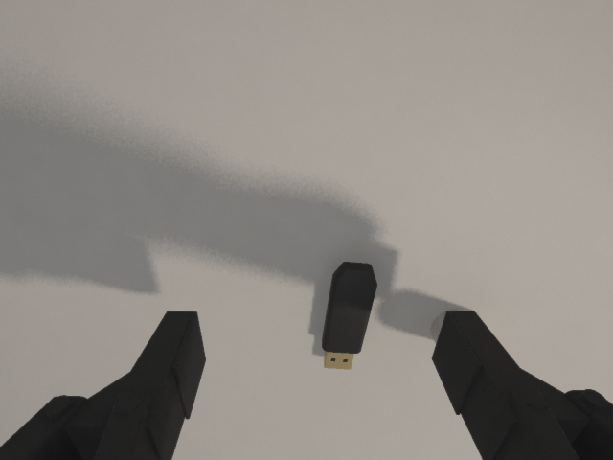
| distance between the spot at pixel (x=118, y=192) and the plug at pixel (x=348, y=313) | 3.7 inches. |
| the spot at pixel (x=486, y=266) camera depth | 5.0 inches. |
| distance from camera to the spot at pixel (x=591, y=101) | 3.8 inches. |
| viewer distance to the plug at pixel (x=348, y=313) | 5.0 inches. |
